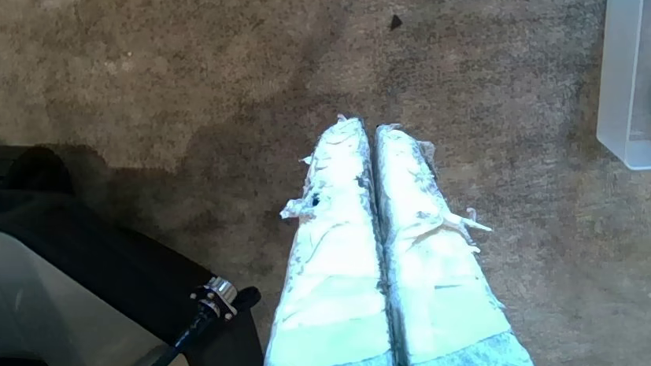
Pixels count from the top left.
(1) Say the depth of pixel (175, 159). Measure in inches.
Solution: 22.9 inches
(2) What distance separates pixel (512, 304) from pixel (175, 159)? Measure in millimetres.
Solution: 437 millimetres
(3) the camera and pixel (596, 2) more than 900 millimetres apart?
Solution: No
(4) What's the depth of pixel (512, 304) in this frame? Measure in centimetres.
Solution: 62.0 centimetres
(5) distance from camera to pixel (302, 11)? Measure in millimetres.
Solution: 532 millimetres
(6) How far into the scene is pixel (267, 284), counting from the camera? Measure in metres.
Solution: 0.621 metres
